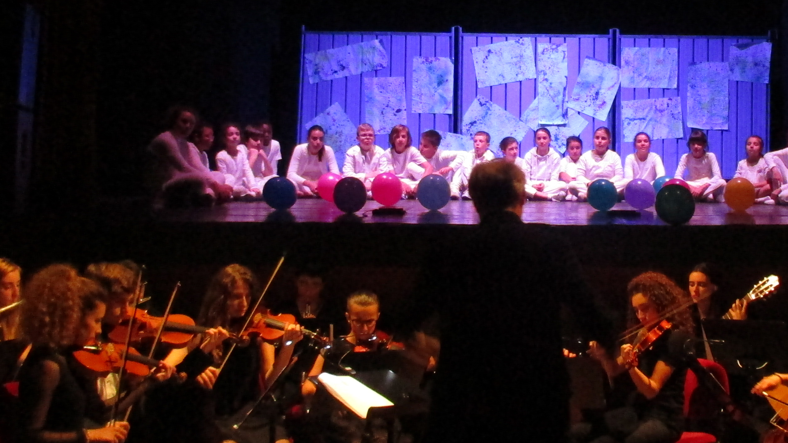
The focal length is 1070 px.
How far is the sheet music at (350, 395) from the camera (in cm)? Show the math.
Edges: (317, 376), (393, 403)
Physical size ≈ 29.4 cm
Size in the image = √((393 - 317)² + (403 - 376)²) = 81 px
Distance from the camera = focal length · physical size / size in the image = 1070 · 29.4 / 81 = 388.4 cm
